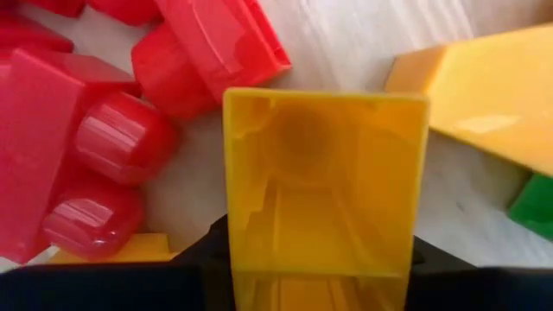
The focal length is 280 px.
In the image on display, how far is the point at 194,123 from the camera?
10.6cm

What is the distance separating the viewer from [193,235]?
11.8 cm

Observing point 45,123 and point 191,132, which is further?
point 191,132

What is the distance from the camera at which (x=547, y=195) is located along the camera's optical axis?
10.0cm

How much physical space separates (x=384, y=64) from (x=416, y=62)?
1.5 centimetres

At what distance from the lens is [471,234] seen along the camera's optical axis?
115mm

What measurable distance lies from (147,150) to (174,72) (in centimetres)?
2.6

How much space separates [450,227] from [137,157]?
0.399 ft

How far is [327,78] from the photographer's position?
3.95 inches

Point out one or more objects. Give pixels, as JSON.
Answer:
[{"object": "yellow block", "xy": [324, 199]}]

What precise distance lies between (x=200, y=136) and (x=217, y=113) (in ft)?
0.037

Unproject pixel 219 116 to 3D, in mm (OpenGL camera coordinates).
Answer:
(-21, 15, -105)

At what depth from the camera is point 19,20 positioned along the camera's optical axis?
0.306 feet

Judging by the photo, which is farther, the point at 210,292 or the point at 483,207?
the point at 483,207

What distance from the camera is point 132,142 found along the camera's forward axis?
8.4 cm

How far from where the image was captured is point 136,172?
8.9 centimetres

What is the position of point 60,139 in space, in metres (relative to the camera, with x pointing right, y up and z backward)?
(-0.062, 0.005, -0.079)

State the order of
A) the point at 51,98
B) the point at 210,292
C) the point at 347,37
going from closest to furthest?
the point at 210,292, the point at 51,98, the point at 347,37
